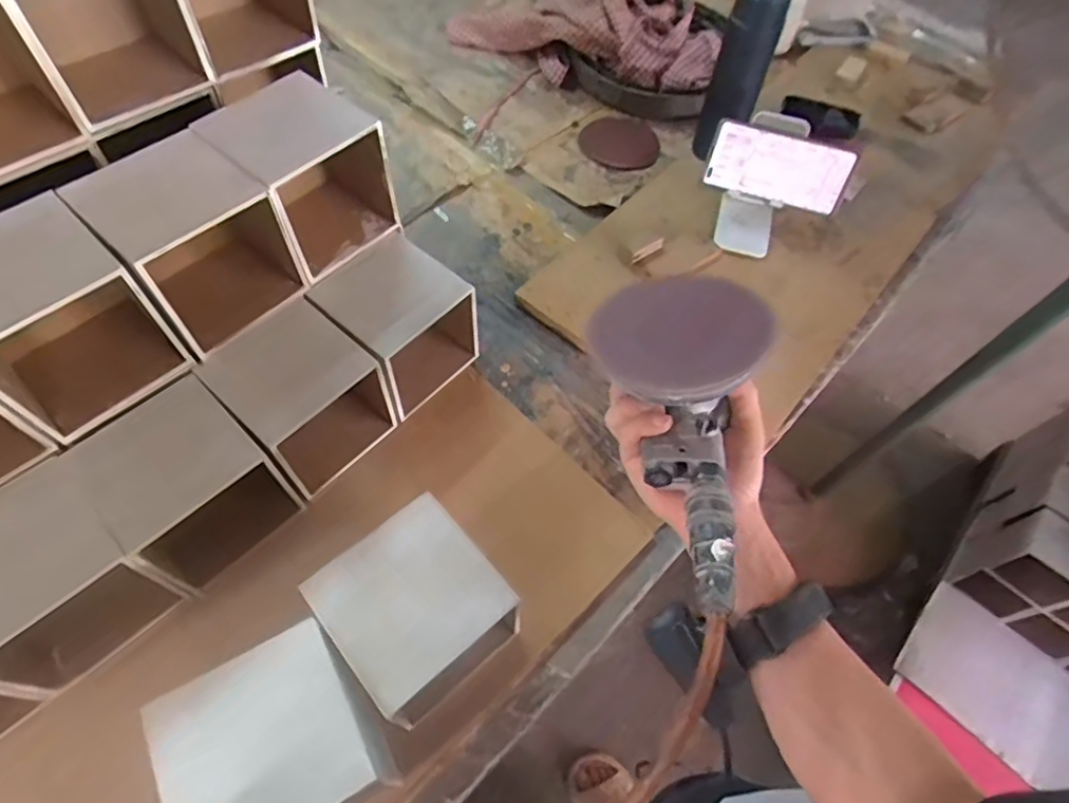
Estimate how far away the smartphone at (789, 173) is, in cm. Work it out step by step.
Opposite edges: (711, 149), (847, 185)
Actual size across the line of sight ≈ 16.3 cm
Size in pixels = √((847 − 711)² + (185 − 149)²) = 141 px
Focal length ≈ 600 px
Distance = focal length × actual size ÷ size in pixels = 600 × 16.3 ÷ 141 = 69.4 cm
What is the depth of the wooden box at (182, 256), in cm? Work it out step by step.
Opposite edges: (131, 155), (266, 313)
Actual size across the line of sight ≈ 17.2 cm
Size in pixels = √((266 − 131)² + (313 − 155)²) = 208 px
Distance = focal length × actual size ÷ size in pixels = 600 × 17.2 ÷ 208 = 49.6 cm
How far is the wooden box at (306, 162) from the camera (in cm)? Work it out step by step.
Opposite edges: (251, 94), (373, 240)
Actual size across the line of sight ≈ 17.2 cm
Size in pixels = √((373 − 251)² + (240 − 94)²) = 190 px
Distance = focal length × actual size ÷ size in pixels = 600 × 17.2 ÷ 190 = 54.3 cm
